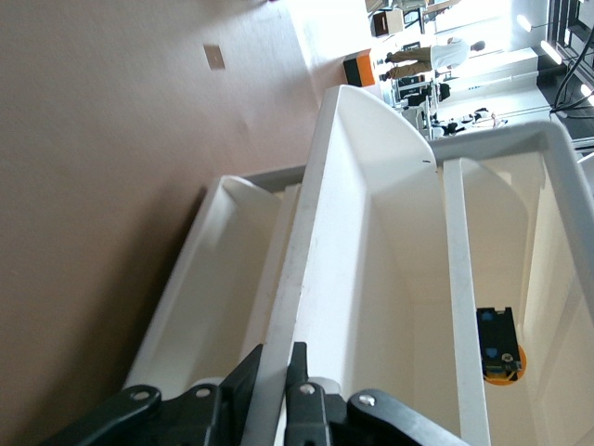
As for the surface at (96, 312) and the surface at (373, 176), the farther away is the surface at (373, 176).
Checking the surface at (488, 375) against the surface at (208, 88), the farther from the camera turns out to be the surface at (208, 88).
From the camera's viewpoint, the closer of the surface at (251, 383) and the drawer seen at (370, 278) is the surface at (251, 383).
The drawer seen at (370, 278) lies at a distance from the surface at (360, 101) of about 12.9 centimeters.
